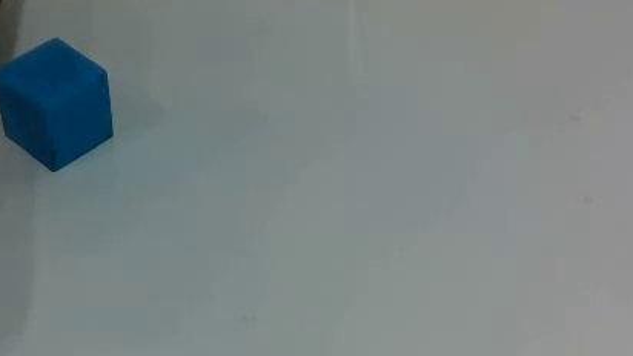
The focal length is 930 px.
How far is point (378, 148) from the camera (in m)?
0.58
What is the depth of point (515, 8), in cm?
67.5
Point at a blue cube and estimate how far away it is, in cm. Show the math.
Position in the image: (54, 97)
Opposite edges: (29, 53), (83, 154)
Apparent size = sqrt((83 - 29)**2 + (154 - 53)**2) = 115 px
Real size ~ 6.7 cm
Depth = focal length * real size / apparent size = 930 * 6.7 / 115 = 54.2 cm
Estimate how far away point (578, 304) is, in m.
0.50
